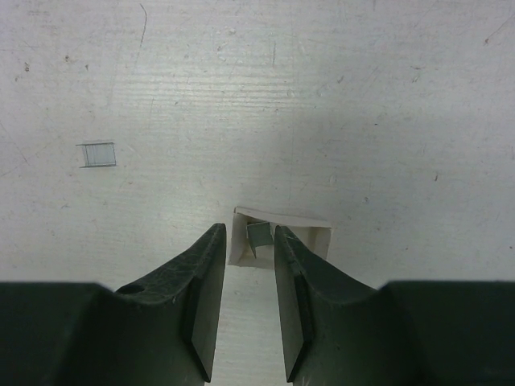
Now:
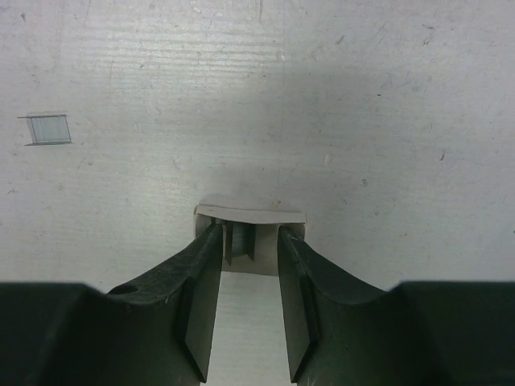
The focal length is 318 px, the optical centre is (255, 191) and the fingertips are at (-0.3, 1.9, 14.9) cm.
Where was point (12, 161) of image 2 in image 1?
[67, 180]
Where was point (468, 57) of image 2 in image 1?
[453, 92]
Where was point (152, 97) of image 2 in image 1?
[184, 128]
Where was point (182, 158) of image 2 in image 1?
[207, 179]
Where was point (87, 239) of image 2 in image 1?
[124, 248]
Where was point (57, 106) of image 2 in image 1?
[107, 136]
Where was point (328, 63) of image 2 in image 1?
[331, 99]
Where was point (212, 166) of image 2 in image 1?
[232, 186]
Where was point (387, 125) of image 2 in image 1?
[384, 149]
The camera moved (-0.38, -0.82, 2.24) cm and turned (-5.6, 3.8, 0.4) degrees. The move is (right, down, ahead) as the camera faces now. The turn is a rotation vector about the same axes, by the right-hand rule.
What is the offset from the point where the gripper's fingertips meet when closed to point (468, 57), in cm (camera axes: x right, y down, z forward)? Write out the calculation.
In image 1: (453, 92)
Lens distortion: small
Without the rotation = (453, 92) rotated by (5.6, -3.8, -0.4) degrees = (430, 60)
Disparity in x = 430 - 468 = -38 px
Pixels from centre = 430 - 255 = 175 px
Depth = (focal length * move right - pixels from centre * move ahead) / disparity = (318 * (-0.38) - 175 * 2.24) / (-38) = (-120.84 - 392) / (-38) = -512.84 / (-38) = 13.5 cm
Right of the camera ~ 9.2 cm
Down from the camera ~ -5.8 cm
Offset = (right, down, depth) - fingertips = (9.2, -5.8, 13.5) - (-0.3, 1.9, 14.9) = (9.5, -7.7, -1.4) cm
If I closed now, would that point be between the fingertips? no
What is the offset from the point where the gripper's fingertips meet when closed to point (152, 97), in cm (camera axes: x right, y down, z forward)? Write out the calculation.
In image 1: (184, 128)
Lens distortion: small
Without the rotation = (184, 128) rotated by (5.6, -3.8, -0.4) degrees = (159, 94)
Disparity in x = 159 - 152 = 7 px, too small to triangulate
Depth by eye ~ 14.0 cm
Right of the camera = (x - centre x) * depth / focal length = (152 - 255) * 14.0 / 318 = -4.5 cm
Down from the camera = (y - centre y) * depth / focal length = (97 - 191) * 14.0 / 318 = -4.1 cm
Offset = (right, down, depth) - fingertips = (-4.5, -4.1, 14.0) - (-0.3, 1.9, 14.9) = (-4.2, -6.0, -0.9) cm
If I closed now, would that point be between the fingertips? no
